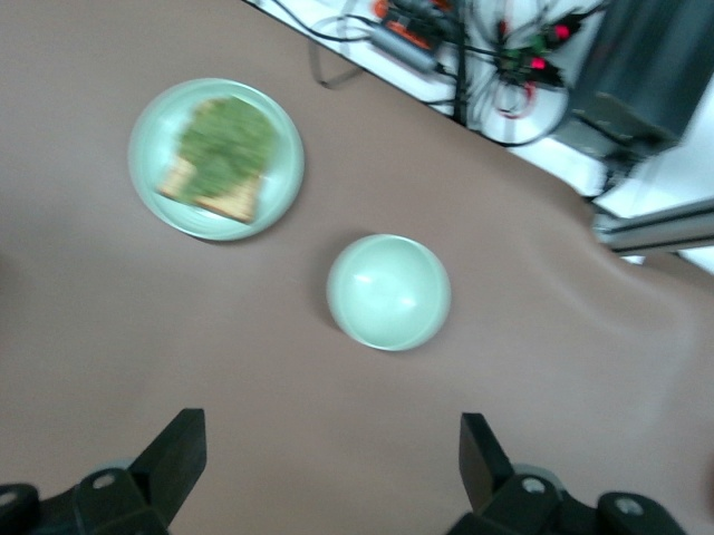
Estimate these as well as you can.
The distance between the camera and point (155, 94) comes out to 55.1cm.
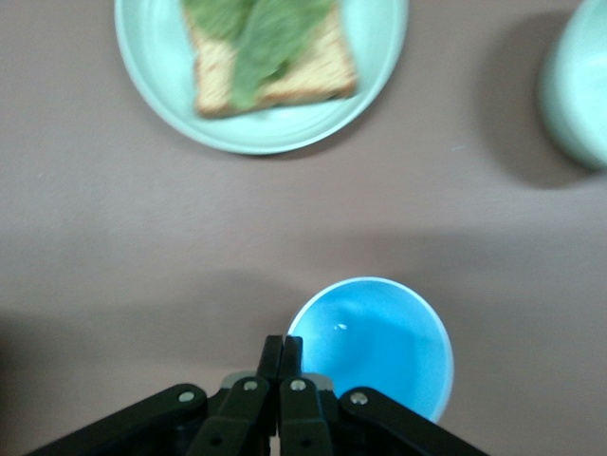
The distance between the camera and point (45, 140) comes out to 28.3cm.
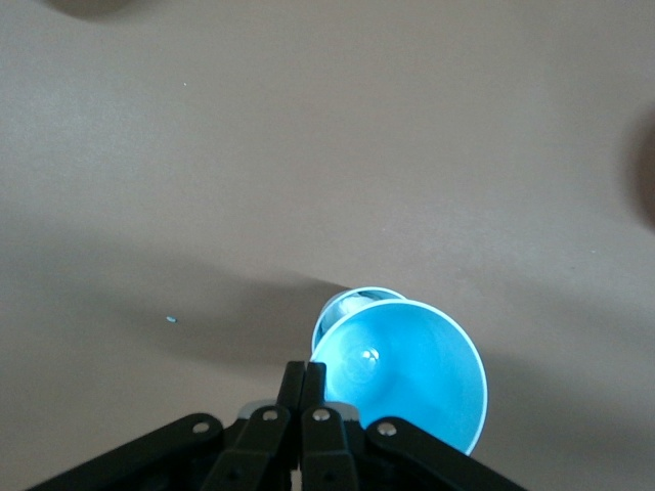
The distance between the camera and point (239, 76) comes out to 32.8cm.
